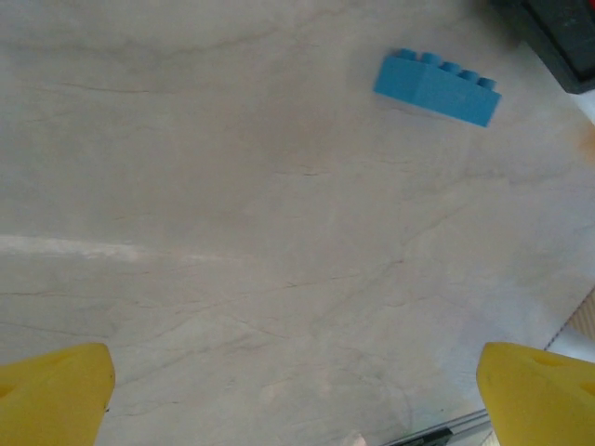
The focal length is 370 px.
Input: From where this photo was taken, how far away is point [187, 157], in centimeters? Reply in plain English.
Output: Point [187, 157] appears at a camera distance of 16.9 cm.
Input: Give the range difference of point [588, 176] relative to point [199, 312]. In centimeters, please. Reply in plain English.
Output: The depth offset of point [588, 176] relative to point [199, 312] is 14.9 cm.
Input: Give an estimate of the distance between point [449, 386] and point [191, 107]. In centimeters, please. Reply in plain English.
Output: The segment joining point [449, 386] and point [191, 107] has a length of 49.6 cm.
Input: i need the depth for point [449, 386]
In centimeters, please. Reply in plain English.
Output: The picture puts point [449, 386] at a depth of 48.7 cm.
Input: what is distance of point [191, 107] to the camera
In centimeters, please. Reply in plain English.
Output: The camera's distance to point [191, 107] comes out to 15.9 cm.
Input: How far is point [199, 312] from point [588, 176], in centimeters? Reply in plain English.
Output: The direct distance between point [199, 312] and point [588, 176] works out to 40.1 cm.
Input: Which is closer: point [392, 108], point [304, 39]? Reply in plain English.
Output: Of point [392, 108] and point [304, 39], the one in front from the camera's view is point [304, 39].
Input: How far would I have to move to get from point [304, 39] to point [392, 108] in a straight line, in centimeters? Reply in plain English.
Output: From point [304, 39] to point [392, 108] it is 7.0 cm.
